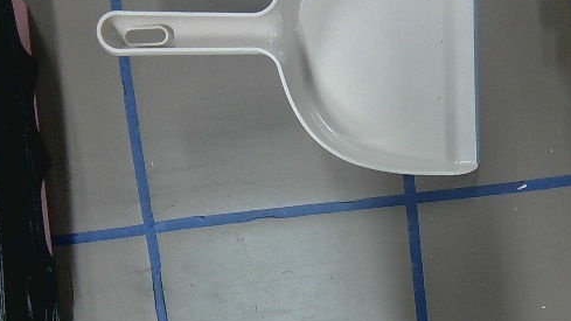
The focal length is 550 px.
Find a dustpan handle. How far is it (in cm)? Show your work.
Location: (127, 32)
Edge pixels: (97, 33), (279, 32)
Span in pixels = sqrt((279 - 97)^2 + (33 - 32)^2) = 182 px
Actual span ≈ 13.0 cm
Depth = focal length * actual span / span in pixels = 550 * 13.0 / 182 = 39.3 cm
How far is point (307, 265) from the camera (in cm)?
49.7
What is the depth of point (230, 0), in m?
0.475
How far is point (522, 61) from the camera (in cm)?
46.9
